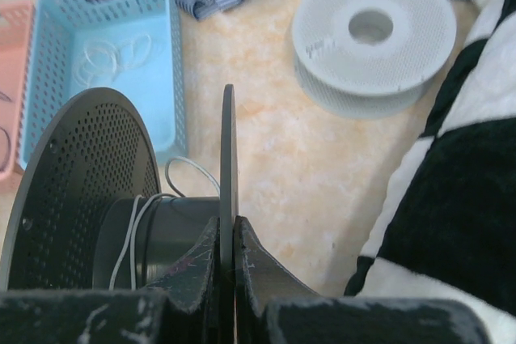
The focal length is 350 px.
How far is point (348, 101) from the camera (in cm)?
48.0
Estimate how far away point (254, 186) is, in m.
0.473
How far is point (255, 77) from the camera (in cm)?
52.4
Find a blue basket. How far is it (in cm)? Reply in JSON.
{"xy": [79, 19], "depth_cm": 57.5}
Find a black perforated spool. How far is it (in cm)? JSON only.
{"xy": [90, 168], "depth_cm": 15.2}
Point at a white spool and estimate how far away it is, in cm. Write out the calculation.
Position in the image: (374, 24)
Endpoints: (294, 48), (452, 48)
Apparent size = 452 − 294 = 158 px
Physical size ≈ 18.9 cm
Depth = focal length × physical size / apparent size = 350 × 18.9 / 158 = 41.9 cm
